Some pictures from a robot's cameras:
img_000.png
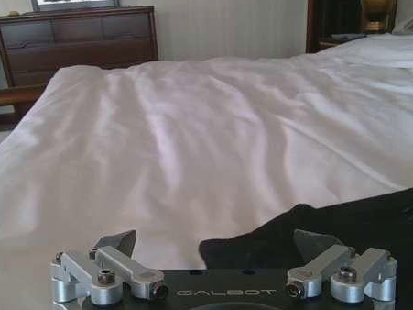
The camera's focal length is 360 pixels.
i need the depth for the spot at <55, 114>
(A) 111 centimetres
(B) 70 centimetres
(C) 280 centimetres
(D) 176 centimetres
B
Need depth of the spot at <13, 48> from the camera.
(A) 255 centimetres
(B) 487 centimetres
A
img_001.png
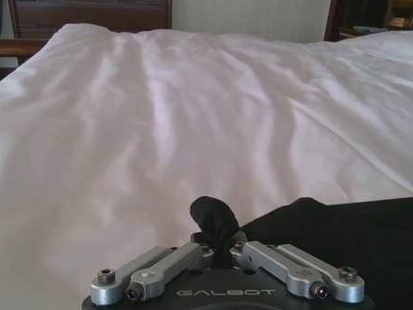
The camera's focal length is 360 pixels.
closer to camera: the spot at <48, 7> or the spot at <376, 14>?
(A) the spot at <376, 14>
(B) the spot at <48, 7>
B
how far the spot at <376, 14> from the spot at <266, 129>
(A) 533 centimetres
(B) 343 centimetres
B
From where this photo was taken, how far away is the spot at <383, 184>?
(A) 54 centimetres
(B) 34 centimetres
B
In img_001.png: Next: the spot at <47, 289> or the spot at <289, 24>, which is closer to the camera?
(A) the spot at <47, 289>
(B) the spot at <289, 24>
A
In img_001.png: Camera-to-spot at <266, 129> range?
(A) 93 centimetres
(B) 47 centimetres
B
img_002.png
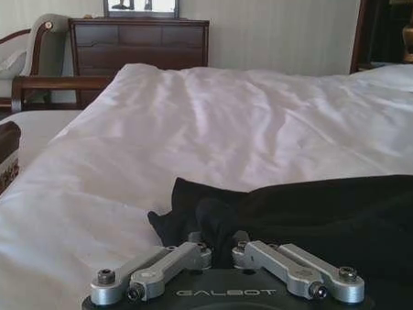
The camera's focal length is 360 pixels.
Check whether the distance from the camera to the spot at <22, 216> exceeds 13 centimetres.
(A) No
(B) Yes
B
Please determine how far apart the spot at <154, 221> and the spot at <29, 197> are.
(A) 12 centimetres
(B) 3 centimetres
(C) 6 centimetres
A
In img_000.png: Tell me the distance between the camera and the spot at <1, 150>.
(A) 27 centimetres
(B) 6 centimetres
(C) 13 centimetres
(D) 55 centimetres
D
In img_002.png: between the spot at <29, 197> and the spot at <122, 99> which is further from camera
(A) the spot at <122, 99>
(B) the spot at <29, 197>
A
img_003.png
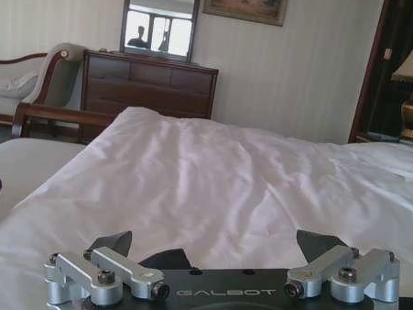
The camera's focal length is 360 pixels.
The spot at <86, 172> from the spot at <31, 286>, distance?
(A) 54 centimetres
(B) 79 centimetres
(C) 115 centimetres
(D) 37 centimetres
D
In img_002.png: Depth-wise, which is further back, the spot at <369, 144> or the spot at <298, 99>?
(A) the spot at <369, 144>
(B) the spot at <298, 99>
B
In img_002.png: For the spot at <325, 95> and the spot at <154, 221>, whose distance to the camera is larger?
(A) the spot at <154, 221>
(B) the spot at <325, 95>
B
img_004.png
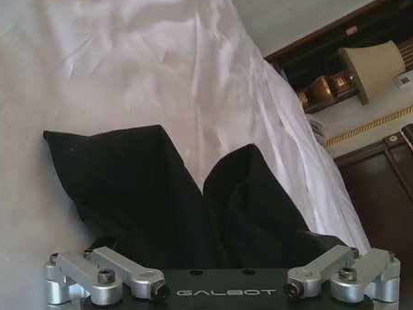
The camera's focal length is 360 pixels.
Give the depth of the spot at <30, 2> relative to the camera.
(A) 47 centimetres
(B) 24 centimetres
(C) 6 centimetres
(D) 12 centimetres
B
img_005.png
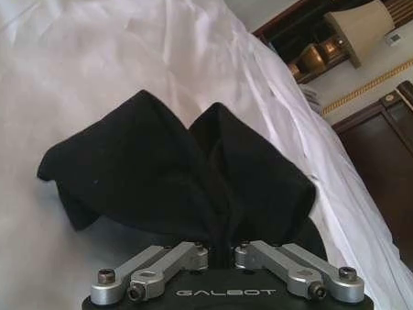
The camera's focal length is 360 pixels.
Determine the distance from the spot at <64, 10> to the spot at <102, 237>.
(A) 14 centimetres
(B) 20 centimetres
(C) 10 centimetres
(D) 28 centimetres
B
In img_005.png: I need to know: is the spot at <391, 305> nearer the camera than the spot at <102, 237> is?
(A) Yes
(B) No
B
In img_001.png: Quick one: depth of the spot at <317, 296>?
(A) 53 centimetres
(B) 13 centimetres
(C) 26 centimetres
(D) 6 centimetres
B
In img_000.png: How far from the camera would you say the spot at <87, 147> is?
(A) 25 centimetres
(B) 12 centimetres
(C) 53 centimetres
C
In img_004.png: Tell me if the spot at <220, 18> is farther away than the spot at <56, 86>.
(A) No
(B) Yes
B
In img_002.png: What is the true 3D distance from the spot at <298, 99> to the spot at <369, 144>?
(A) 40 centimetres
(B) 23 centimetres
A
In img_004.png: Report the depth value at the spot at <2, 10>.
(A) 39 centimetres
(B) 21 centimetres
B
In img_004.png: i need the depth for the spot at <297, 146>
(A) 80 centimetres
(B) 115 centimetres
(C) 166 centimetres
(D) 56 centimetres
B
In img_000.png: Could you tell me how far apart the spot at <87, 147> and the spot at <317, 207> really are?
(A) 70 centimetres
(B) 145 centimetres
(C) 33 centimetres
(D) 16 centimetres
C
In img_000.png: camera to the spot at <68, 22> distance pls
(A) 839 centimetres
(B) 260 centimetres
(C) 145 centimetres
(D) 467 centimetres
B
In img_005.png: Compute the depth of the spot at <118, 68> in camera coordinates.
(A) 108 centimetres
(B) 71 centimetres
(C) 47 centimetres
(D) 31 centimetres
D
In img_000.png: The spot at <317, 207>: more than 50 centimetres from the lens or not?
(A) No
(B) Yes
A
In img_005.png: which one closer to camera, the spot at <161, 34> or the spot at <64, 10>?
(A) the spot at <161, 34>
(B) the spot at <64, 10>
B
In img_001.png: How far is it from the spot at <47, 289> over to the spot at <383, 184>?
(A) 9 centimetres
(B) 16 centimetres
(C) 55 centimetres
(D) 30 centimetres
D
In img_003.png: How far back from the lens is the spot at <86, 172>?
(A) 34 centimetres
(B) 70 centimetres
B
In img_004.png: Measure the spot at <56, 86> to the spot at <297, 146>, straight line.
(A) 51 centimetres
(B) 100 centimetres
B
